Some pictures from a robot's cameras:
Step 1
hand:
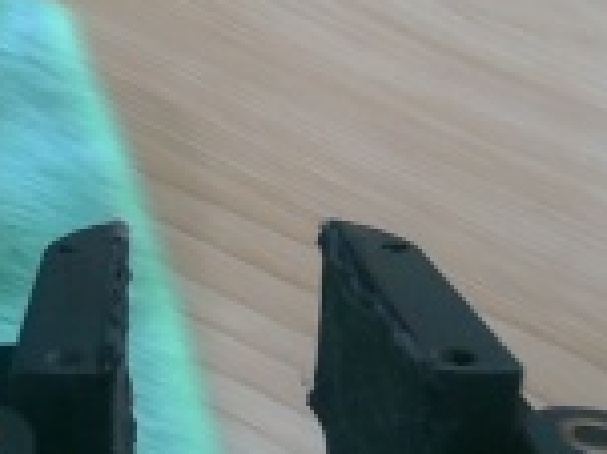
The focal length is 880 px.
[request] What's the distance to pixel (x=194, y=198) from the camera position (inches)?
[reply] 8 in
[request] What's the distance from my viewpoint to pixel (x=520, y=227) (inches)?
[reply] 8 in
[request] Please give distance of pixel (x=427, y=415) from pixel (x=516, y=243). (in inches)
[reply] 5 in
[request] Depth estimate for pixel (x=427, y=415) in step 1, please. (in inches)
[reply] 3 in
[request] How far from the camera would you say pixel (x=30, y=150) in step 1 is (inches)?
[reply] 7 in
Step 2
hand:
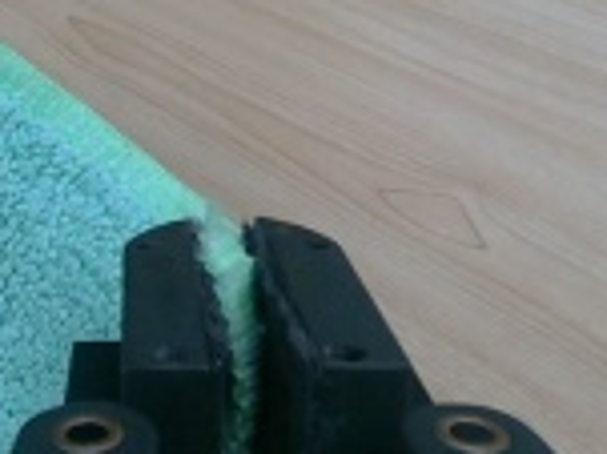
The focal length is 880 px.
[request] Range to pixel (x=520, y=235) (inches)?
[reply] 9 in
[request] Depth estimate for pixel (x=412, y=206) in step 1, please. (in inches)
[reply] 8 in
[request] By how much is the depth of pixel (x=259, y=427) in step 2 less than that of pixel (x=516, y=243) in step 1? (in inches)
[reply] 5 in
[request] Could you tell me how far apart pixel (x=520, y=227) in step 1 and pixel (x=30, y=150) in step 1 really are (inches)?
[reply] 4 in
